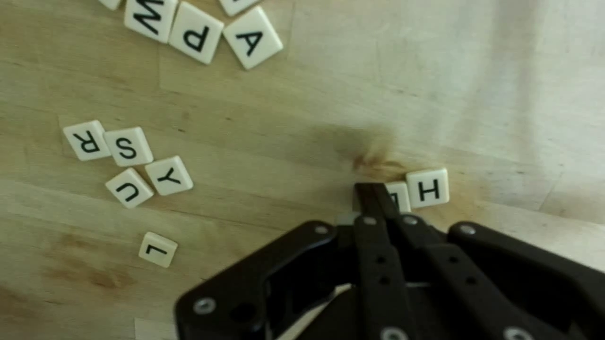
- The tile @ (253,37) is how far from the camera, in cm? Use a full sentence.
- The tile @ (253,37) is at a depth of 14.1 centimetres.
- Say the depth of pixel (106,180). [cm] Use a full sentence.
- Pixel (106,180) has a depth from the camera of 18.6 centimetres.
